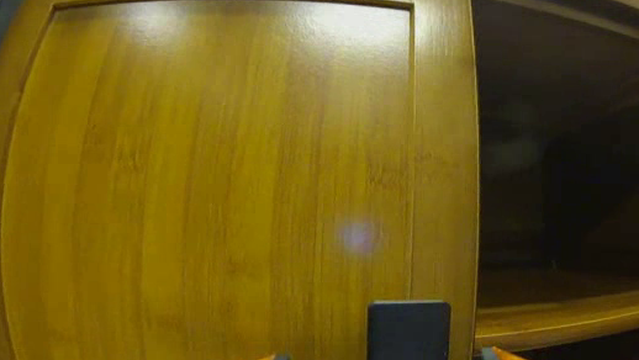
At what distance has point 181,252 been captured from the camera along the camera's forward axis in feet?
0.387

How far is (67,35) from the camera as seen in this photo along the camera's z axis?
128mm

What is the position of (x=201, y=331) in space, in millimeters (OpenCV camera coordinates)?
(-39, 54, 114)

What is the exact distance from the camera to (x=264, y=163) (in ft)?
0.404

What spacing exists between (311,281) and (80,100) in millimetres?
110

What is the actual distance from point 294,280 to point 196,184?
4.6cm

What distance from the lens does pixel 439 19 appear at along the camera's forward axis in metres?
0.132

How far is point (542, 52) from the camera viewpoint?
0.571ft

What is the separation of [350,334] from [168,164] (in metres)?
0.084

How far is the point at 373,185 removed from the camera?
12.3 cm

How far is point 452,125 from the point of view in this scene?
0.126 metres

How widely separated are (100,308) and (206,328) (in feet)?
0.129

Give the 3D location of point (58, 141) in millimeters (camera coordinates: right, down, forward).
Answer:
(-97, -16, 121)

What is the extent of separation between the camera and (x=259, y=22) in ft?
0.428

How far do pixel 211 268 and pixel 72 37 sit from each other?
11.8cm

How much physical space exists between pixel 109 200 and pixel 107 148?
20 mm

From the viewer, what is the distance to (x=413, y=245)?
12.0 centimetres

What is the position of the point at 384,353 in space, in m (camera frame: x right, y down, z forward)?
(0.018, 0.060, 0.108)
